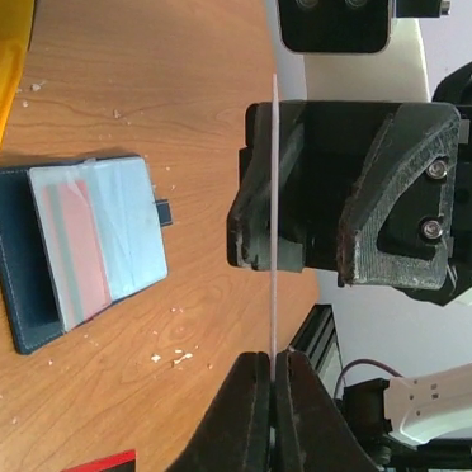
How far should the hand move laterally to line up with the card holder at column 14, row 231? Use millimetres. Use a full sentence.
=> Laterally, the card holder at column 14, row 231 lies away from the gripper tips by 140 millimetres to the left.
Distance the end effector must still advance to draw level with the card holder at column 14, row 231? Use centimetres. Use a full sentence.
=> Along where the gripper points, the separation between its tips and the card holder at column 14, row 231 is 16.8 centimetres.
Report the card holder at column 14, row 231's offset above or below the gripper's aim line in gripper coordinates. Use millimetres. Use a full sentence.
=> The up/down offset of the card holder at column 14, row 231 from the tool axis, in the end effector's frame, is 58 millimetres down.
